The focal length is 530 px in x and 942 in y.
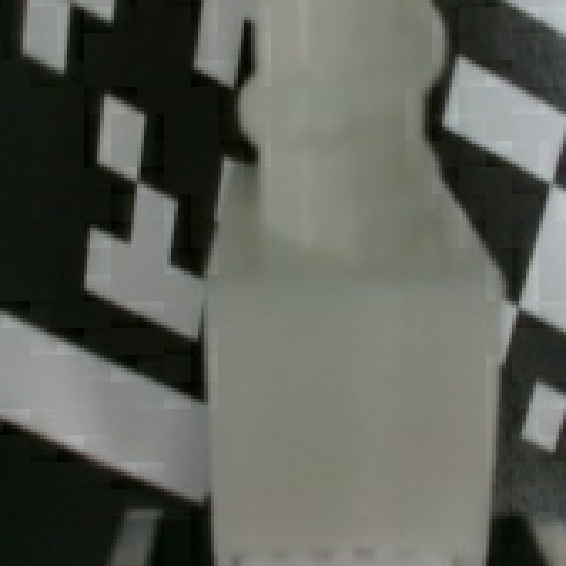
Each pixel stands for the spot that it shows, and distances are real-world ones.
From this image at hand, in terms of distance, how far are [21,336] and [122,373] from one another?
1.7 centimetres

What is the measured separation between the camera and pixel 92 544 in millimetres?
97

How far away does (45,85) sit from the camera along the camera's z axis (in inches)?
3.21

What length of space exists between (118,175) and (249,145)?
21mm

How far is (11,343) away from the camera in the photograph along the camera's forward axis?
0.09 meters

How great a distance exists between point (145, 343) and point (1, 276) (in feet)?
0.08

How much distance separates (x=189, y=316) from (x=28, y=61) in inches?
1.27

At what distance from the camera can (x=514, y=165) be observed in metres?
0.08

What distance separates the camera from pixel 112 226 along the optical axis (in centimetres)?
8.5

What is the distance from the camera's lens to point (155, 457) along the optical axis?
93 millimetres

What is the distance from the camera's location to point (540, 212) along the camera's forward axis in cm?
8.4

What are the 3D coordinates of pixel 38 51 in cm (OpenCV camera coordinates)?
(-3.6, -1.9, 8.1)

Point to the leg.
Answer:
(326, 336)

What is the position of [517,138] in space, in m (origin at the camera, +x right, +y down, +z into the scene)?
(0.037, -0.013, 0.081)

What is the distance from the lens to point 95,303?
8.8 centimetres
